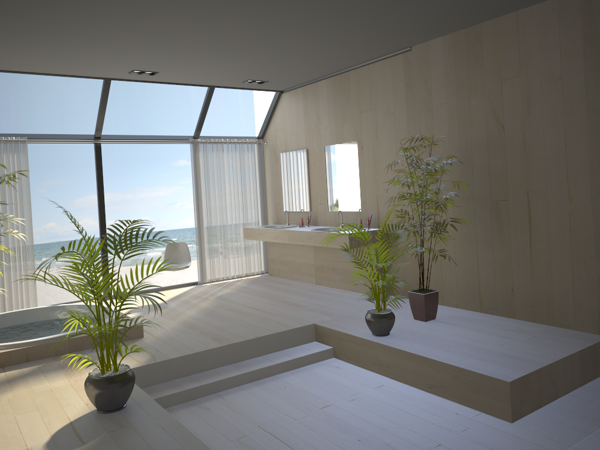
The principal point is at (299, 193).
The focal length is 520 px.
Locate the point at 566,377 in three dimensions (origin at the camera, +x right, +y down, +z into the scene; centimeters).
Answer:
(189, 130, 368)

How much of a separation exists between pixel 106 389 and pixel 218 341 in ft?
5.05

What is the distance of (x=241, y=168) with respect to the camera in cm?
789

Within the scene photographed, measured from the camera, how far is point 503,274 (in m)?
4.82

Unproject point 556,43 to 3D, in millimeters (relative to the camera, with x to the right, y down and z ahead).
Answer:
(2124, -1249, 4297)

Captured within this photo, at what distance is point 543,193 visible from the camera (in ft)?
14.6

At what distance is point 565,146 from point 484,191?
0.86 meters

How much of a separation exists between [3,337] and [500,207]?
4.92m

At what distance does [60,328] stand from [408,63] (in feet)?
15.0

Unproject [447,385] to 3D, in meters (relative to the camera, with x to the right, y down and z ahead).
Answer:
(1.05, 1.37, 3.70)

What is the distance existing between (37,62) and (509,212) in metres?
4.91

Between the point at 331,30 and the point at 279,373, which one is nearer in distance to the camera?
the point at 279,373

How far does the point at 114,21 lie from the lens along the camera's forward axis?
424 centimetres

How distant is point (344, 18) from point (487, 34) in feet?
4.55

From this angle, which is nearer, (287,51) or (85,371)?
(85,371)

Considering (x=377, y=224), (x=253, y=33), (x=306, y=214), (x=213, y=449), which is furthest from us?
(x=306, y=214)

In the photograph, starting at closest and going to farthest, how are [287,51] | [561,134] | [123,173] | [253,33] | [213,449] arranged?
1. [213,449]
2. [561,134]
3. [253,33]
4. [287,51]
5. [123,173]

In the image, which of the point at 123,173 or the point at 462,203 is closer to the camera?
the point at 462,203

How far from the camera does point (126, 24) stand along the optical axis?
4.34m

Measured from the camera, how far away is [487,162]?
16.0 ft

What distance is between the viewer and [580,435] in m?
3.10

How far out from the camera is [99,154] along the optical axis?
266 inches

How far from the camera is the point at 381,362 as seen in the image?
4.24 meters
